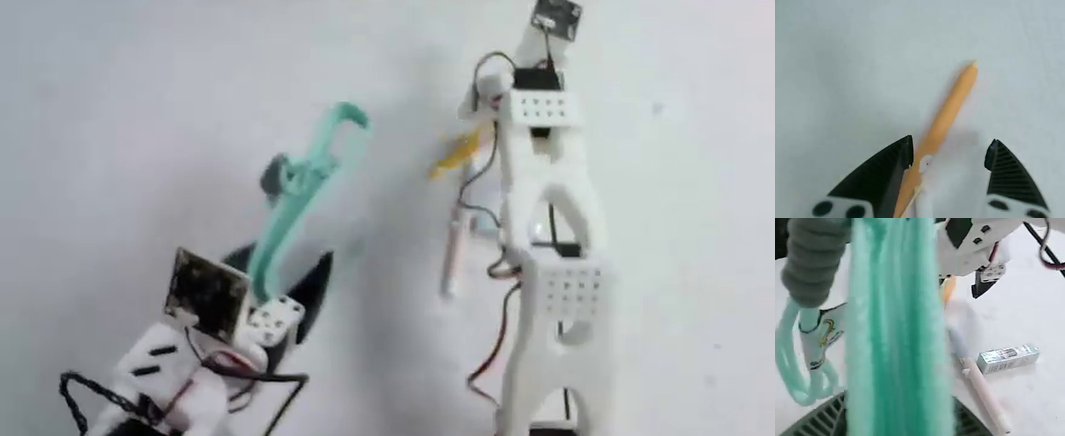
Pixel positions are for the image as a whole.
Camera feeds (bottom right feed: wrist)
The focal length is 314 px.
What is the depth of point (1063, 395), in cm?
29.0
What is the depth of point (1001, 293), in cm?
40.6
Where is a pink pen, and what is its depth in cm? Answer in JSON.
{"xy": [982, 396], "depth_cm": 28.6}
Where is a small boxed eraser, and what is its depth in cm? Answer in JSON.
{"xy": [1007, 359], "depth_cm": 30.6}
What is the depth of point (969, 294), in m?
0.405
